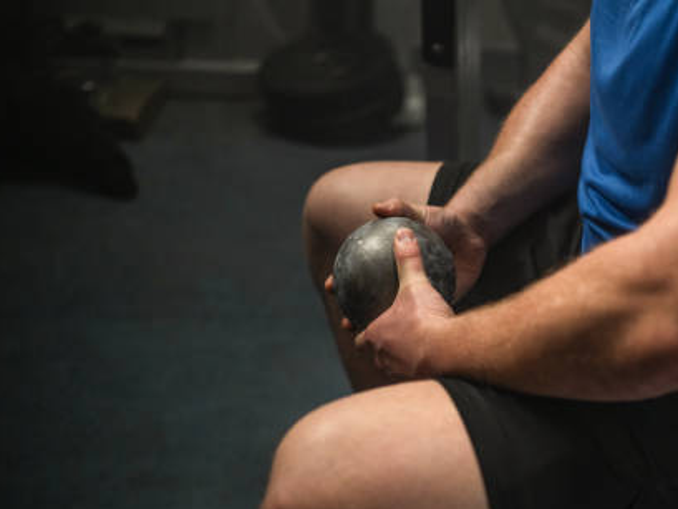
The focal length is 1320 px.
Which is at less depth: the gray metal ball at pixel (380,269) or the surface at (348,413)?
surface at (348,413)
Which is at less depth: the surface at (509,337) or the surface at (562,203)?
surface at (509,337)
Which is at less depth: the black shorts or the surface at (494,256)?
black shorts
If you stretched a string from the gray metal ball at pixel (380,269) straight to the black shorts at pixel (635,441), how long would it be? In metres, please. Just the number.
0.33
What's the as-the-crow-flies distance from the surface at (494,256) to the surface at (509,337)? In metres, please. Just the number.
0.36
